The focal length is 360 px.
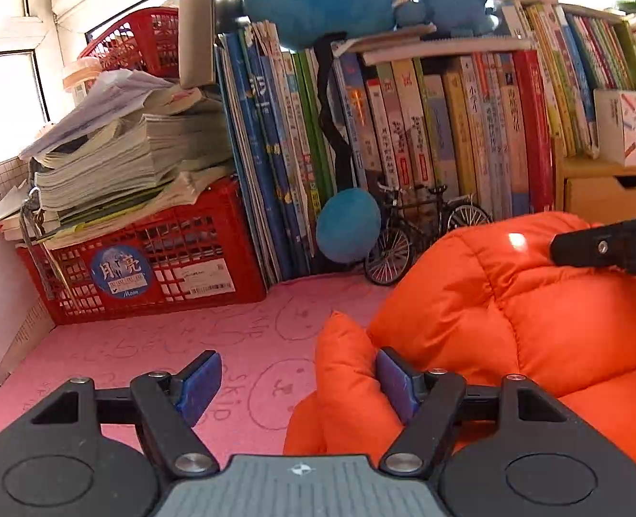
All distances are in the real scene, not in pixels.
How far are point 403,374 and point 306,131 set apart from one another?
0.965ft

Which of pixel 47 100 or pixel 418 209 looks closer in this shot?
pixel 418 209

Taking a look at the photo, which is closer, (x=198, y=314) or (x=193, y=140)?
(x=193, y=140)

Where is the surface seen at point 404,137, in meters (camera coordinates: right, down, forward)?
(0.096, -0.133, 0.372)

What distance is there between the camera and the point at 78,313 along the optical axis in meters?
0.435

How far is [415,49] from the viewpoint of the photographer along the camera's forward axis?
32.1 centimetres

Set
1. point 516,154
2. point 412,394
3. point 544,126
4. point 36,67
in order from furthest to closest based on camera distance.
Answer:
point 36,67 → point 516,154 → point 544,126 → point 412,394

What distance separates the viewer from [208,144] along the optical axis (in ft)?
1.197

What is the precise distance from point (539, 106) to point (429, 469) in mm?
393

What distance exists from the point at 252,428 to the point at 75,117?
1.115 feet

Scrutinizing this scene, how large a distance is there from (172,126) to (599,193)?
48.1cm

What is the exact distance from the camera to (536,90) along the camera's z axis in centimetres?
30.0

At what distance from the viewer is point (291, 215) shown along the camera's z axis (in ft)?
1.228

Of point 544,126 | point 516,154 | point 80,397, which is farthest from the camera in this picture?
point 516,154

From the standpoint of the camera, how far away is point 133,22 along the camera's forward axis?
0.963ft

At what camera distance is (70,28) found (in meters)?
0.470

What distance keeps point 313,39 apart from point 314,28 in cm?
1.3

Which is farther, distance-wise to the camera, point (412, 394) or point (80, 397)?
point (412, 394)

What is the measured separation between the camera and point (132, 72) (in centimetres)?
27.7

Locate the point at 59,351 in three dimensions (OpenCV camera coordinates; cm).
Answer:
(-33.9, 12.0, 36.9)

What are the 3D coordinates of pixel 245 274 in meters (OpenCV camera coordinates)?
(-0.078, 0.017, 0.385)

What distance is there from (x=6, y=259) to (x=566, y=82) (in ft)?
2.652

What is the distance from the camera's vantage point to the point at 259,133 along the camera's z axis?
0.346 m
